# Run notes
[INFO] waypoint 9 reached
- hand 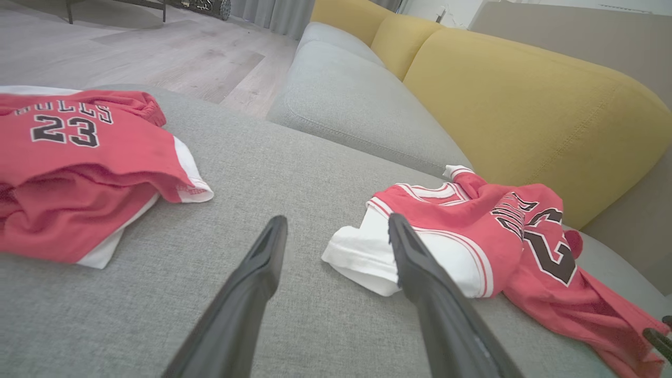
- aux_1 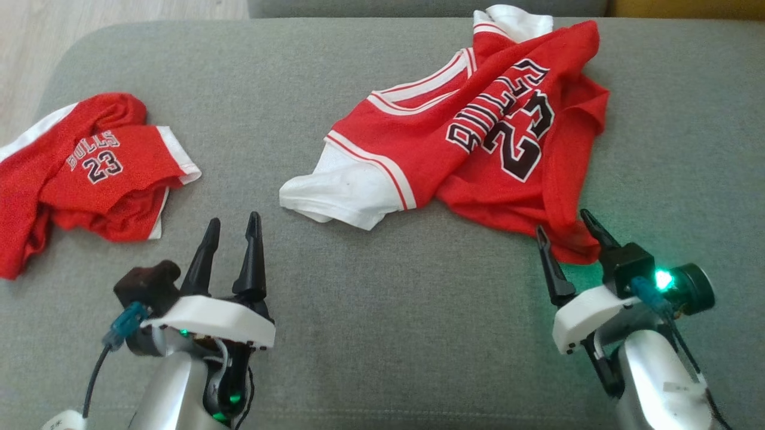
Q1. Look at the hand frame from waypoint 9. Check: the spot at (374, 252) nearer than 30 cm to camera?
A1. yes

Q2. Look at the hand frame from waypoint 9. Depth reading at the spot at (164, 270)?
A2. The camera is 15.7 cm from the spot at (164, 270).

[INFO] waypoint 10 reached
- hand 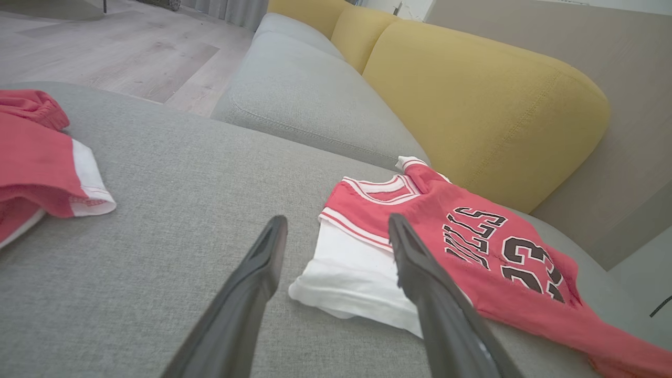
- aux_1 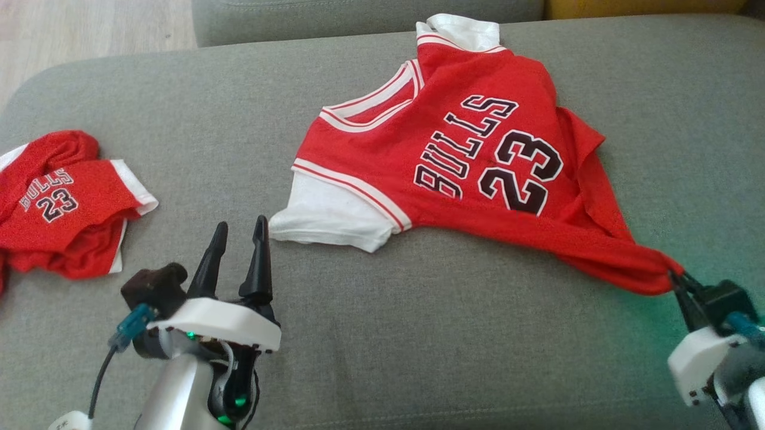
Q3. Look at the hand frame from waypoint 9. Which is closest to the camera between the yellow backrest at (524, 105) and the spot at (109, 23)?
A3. The yellow backrest at (524, 105) is the nearer one.

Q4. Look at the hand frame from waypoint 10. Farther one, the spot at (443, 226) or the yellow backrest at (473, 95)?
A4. It's the yellow backrest at (473, 95).

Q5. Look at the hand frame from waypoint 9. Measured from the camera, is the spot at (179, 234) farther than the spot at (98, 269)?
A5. yes

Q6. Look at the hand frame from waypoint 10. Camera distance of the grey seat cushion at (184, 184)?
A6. 22.5 cm.

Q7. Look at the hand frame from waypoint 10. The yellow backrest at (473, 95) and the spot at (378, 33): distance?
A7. Approximately 100.7 cm.

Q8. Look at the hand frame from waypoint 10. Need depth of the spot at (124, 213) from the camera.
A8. I'd say 18.1 cm.

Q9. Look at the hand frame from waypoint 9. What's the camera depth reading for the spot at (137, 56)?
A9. It's about 122.9 cm away.

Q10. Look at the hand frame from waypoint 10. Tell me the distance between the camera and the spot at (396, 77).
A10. About 109.1 cm from the camera.

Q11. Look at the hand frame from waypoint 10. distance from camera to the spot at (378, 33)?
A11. That's 142.5 cm.

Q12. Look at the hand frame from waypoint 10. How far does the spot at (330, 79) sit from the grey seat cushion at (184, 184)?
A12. ~72.8 cm

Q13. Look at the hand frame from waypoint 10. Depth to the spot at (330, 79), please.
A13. That's 83.5 cm.

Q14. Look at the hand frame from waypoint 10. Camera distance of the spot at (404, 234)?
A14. That's 9.2 cm.

